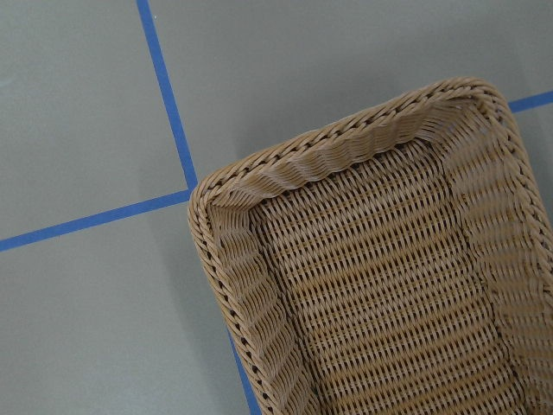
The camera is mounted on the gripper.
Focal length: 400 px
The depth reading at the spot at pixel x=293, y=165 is 305 millimeters.
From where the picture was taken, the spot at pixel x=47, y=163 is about 367 millimeters away.
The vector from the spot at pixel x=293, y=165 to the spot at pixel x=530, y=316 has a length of 220 millimeters.
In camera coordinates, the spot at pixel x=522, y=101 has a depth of 348 millimeters.
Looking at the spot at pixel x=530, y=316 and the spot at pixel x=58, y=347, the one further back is the spot at pixel x=58, y=347.
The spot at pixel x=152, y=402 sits 375 millimeters from the camera.
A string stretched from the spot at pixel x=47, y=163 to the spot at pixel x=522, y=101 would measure 428 millimeters.
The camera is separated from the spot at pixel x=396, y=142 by 332 millimeters.
